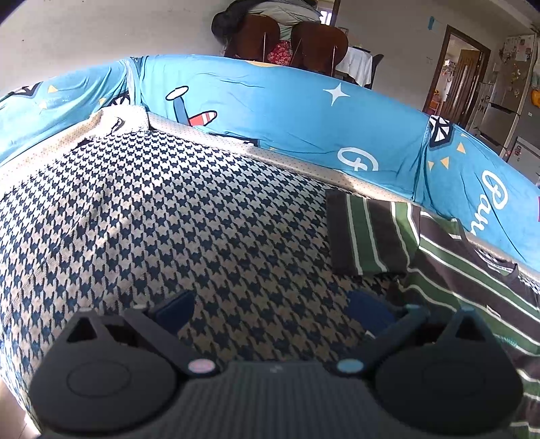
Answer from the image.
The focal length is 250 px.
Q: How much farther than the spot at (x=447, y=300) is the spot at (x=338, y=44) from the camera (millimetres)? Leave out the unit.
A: 929
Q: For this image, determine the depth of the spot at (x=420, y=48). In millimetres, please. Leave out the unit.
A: 2622
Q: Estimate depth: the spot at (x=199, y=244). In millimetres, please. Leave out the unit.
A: 281
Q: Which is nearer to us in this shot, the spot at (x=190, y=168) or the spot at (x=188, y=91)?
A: spot at (x=190, y=168)
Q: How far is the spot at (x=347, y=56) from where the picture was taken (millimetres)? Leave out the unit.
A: 1447
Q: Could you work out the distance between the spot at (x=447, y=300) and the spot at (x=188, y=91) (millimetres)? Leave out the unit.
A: 626
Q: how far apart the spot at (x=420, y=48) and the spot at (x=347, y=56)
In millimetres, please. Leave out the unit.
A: 2635
